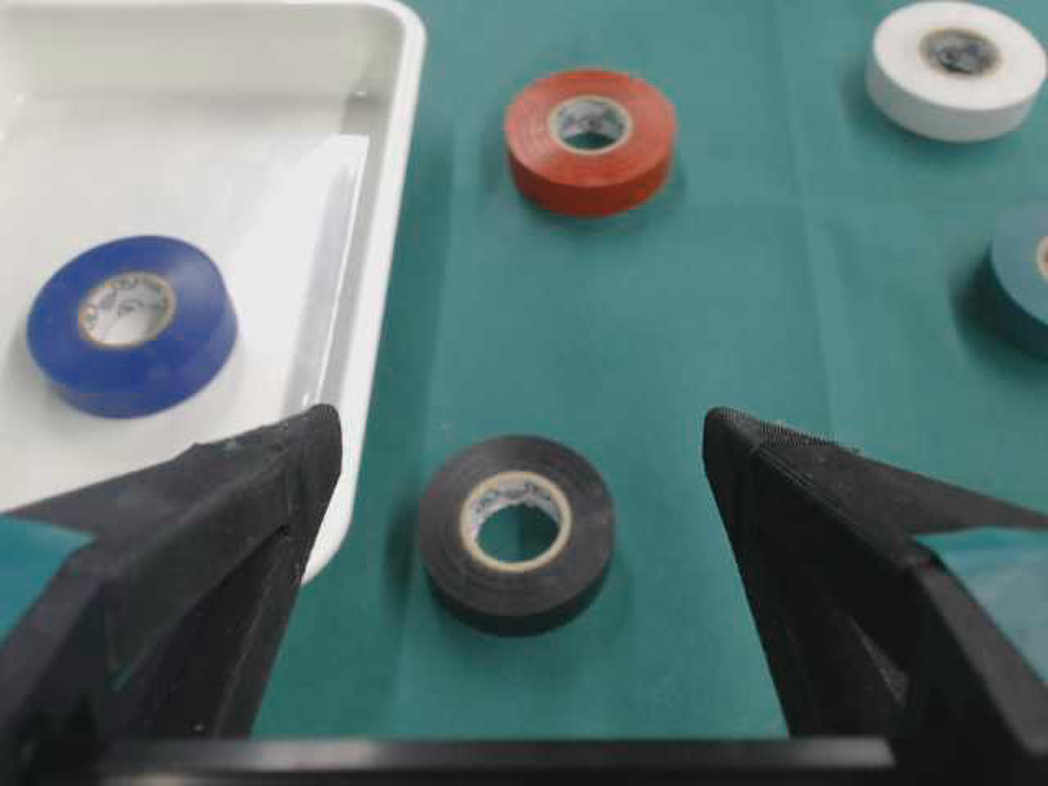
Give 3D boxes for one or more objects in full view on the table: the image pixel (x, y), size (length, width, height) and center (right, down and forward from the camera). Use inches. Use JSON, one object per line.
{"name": "black tape roll", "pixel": [542, 593], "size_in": [2.6, 2.5, 0.8], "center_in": [-0.1, 2.0, 13.9]}
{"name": "red tape roll", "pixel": [582, 143], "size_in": [2.8, 2.8, 0.8], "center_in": [1.2, -4.3, 18.1]}

